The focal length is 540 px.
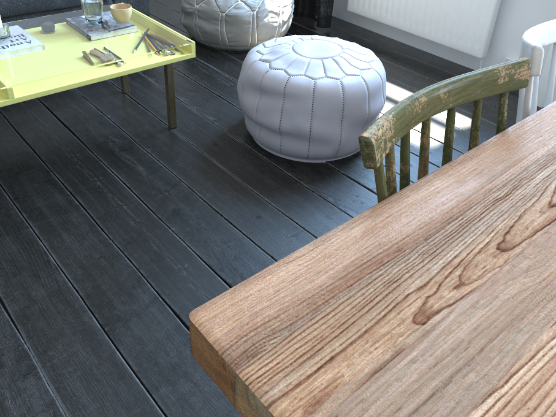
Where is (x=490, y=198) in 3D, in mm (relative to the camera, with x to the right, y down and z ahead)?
(313, -15, 792)

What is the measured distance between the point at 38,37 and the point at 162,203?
1022 cm

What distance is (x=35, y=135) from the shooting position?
2225 millimetres

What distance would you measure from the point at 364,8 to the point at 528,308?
9.83ft

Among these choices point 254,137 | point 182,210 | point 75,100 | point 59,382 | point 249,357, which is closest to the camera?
point 249,357

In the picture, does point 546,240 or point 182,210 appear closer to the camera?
point 546,240

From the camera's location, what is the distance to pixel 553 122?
99 centimetres

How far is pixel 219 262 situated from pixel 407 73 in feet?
5.77

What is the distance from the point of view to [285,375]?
0.55m

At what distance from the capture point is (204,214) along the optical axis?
1872 millimetres

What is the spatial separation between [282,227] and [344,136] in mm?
469

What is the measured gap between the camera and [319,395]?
0.53 m

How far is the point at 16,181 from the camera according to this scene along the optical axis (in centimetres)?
197

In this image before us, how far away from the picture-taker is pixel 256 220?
73.0 inches

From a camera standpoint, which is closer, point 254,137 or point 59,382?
point 59,382

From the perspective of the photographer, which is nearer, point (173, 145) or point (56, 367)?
point (56, 367)

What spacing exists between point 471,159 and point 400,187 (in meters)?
0.12

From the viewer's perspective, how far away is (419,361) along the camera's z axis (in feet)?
1.86

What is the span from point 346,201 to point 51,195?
1.05 m

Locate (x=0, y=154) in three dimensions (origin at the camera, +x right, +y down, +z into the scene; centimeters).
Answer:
(-108, -21, 210)

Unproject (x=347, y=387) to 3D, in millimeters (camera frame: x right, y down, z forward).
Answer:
(68, 171, 541)

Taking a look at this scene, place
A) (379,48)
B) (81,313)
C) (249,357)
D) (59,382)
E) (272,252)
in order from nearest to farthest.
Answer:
(249,357)
(59,382)
(81,313)
(272,252)
(379,48)

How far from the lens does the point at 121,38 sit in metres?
10.8
